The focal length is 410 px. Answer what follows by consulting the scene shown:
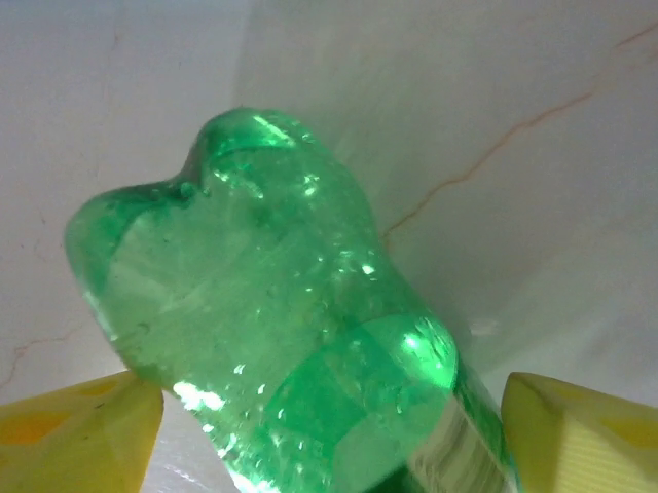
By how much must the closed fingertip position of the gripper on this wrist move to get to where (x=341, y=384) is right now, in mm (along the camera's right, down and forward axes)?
(1, -7, -17)

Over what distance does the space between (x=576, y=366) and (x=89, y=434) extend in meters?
0.132

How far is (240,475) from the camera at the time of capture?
0.260 ft

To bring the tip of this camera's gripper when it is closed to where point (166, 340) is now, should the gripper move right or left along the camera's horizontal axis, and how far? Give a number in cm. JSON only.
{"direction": "left", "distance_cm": 3.2}

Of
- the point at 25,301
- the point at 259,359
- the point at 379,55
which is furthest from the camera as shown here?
the point at 25,301

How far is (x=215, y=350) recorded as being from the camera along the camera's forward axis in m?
0.077

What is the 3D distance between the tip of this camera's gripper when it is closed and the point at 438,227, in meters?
0.054

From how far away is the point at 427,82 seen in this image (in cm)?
10.4

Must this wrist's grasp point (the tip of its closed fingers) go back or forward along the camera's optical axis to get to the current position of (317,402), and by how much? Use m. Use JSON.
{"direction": "back", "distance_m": 0.017}

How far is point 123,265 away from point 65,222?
0.073 meters

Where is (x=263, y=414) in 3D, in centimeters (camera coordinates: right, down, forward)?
(-1.2, 3.2, 7.7)

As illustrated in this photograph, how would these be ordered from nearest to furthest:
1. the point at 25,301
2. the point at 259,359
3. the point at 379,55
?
the point at 259,359 → the point at 379,55 → the point at 25,301

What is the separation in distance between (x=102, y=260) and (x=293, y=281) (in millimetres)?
35

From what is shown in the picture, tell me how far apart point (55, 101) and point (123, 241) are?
7.3cm

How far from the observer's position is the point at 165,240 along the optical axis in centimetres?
7.4

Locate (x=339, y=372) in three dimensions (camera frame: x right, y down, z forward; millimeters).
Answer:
(2, 24, 77)

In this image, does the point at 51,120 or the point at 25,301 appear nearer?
the point at 51,120

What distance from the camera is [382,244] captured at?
0.117 metres

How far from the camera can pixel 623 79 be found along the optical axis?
0.099 metres

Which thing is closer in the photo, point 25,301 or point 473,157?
point 473,157

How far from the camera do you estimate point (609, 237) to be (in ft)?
0.368

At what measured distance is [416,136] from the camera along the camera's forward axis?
0.109m

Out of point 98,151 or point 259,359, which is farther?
point 98,151

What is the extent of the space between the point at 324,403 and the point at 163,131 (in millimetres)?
86

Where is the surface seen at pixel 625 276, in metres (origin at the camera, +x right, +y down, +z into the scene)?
(0.086, 0.009, 0.115)

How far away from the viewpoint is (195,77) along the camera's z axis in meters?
0.109
